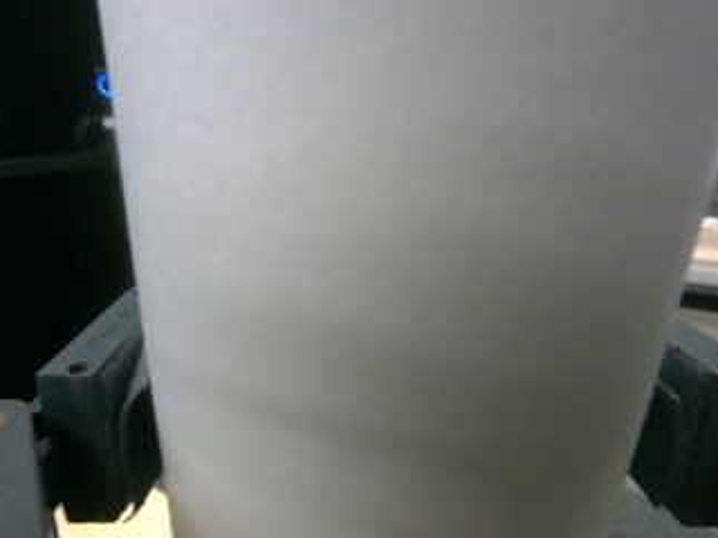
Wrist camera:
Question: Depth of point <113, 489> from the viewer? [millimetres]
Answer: About 67 mm.

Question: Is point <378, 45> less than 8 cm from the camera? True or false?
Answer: True.

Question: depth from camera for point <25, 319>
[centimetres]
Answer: About 110.5 cm.

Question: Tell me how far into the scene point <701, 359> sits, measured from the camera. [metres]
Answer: About 0.072 m.

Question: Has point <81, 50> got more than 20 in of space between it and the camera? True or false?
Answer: True.

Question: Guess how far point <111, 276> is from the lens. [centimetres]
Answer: About 130.2 cm.

